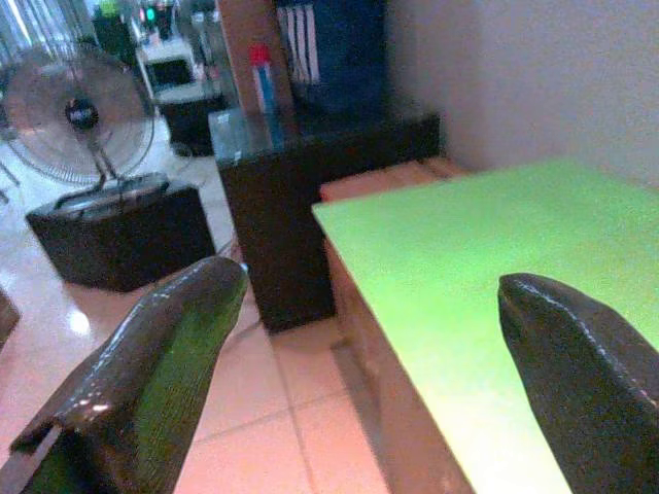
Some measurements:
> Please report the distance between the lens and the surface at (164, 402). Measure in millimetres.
~68 millimetres
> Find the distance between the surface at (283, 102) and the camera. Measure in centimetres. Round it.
~122 centimetres
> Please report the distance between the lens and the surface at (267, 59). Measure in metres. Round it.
~1.14 metres
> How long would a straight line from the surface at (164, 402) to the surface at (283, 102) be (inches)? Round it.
~49 inches
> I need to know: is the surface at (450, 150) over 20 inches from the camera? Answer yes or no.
Yes
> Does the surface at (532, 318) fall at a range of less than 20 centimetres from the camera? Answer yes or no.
Yes
